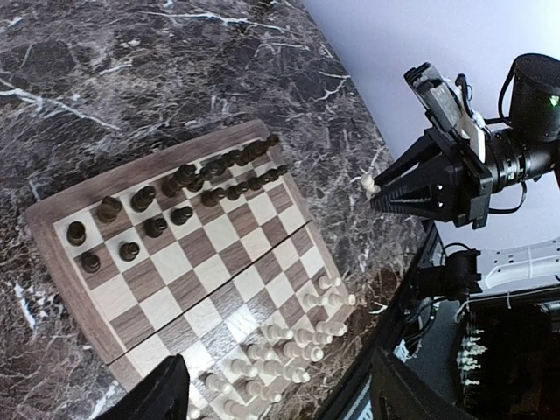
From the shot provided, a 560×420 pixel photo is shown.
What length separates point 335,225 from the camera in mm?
449

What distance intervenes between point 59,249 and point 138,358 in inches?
4.36

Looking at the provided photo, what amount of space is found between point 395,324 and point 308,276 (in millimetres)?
265

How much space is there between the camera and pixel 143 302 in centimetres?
23.2

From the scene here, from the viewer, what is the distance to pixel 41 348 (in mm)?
184

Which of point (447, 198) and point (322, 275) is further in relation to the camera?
point (322, 275)

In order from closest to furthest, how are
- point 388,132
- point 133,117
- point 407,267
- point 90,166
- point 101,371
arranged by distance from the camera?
point 101,371 < point 90,166 < point 133,117 < point 407,267 < point 388,132

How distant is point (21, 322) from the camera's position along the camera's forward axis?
17.9 cm

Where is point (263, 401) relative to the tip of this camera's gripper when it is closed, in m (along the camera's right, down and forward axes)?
(-0.012, 0.148, 0.184)

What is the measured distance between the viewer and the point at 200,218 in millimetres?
286

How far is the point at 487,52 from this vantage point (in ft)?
1.472

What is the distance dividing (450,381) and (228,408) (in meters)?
0.682

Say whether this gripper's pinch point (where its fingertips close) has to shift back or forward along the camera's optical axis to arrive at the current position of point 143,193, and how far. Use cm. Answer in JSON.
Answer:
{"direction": "forward", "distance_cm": 13.3}

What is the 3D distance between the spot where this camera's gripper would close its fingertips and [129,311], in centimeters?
18.0

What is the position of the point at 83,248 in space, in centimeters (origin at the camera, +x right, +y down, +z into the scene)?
(-15.4, 3.0, 21.1)

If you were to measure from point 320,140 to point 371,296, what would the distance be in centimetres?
27.0

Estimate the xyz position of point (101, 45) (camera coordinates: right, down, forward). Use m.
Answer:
(-0.199, -0.192, 0.274)

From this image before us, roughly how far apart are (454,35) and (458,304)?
69.9 centimetres

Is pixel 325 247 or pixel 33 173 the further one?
pixel 325 247

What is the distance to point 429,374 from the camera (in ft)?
1.792

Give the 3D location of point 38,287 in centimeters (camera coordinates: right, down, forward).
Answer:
(-19.9, 6.5, 19.7)

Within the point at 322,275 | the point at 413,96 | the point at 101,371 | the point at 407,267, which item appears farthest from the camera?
the point at 413,96

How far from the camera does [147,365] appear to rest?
218 mm

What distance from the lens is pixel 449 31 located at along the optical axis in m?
0.481

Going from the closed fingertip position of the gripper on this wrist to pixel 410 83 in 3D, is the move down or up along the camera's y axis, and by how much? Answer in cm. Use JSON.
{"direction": "up", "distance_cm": 15.1}

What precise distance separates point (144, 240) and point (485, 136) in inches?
12.84

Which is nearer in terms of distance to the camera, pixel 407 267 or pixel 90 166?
pixel 90 166
